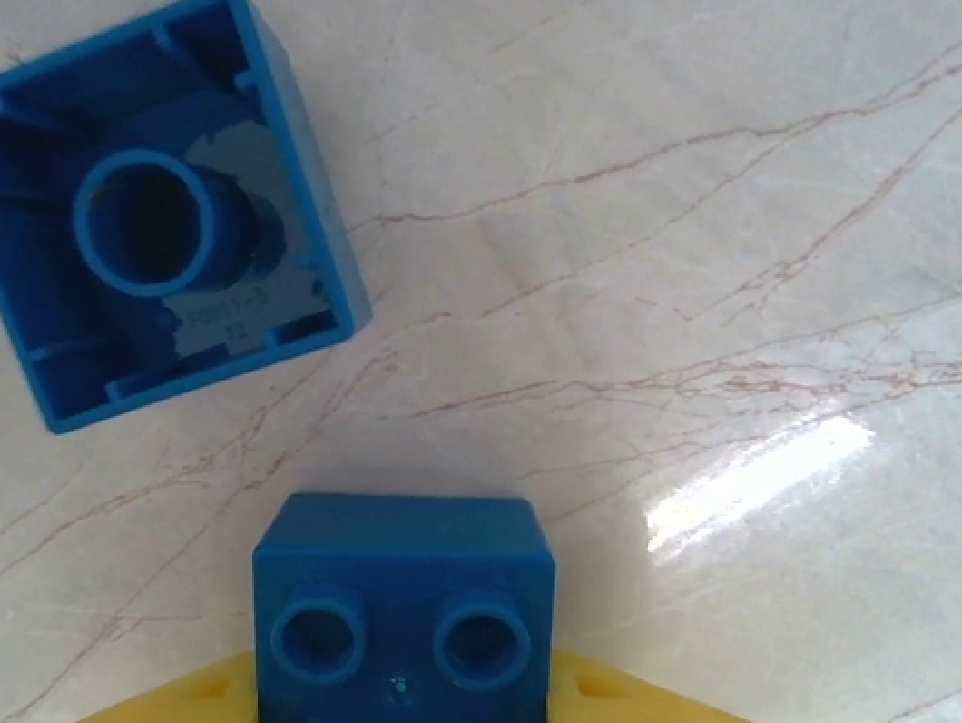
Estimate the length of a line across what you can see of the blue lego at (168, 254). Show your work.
Physical span: about 3.2 cm
Endpoints: (83, 41), (219, 380)
Span in the image = sqrt((219 - 83)^2 + (380 - 41)^2) = 365 px
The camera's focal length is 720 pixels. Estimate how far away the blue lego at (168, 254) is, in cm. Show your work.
Distance from the camera = focal length * physical span / span in the image = 720 * 3.2 / 365 = 6.3 cm
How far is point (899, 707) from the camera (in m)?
0.09
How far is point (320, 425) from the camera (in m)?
0.09
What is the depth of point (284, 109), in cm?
6.2
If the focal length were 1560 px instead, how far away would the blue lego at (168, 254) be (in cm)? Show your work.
Distance from the camera = focal length * physical span / span in the image = 1560 * 3.2 / 365 = 13.7 cm
